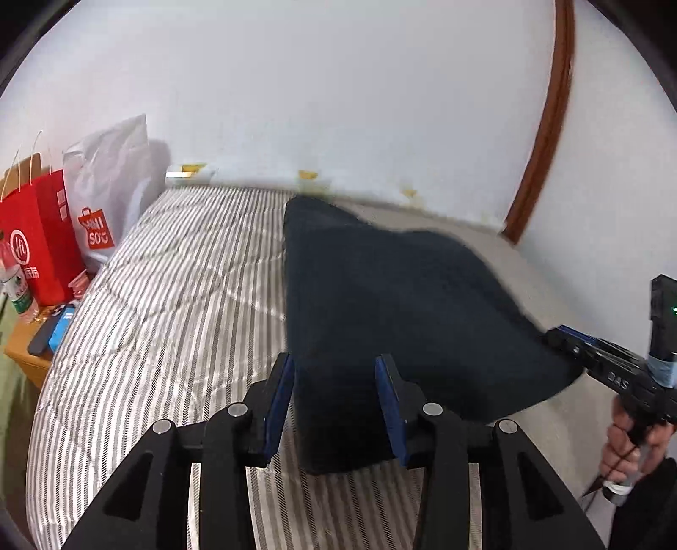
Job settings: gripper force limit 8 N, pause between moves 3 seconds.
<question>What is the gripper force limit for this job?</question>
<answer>8 N</answer>
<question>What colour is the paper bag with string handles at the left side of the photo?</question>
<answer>The paper bag is red.</answer>
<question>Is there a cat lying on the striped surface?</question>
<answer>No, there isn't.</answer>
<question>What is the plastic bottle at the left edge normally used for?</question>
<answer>Holding a drink</answer>
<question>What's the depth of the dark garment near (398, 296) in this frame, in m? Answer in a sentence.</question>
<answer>The distance from the camera to the dark garment near (398, 296) comes out to 0.201 m.</answer>
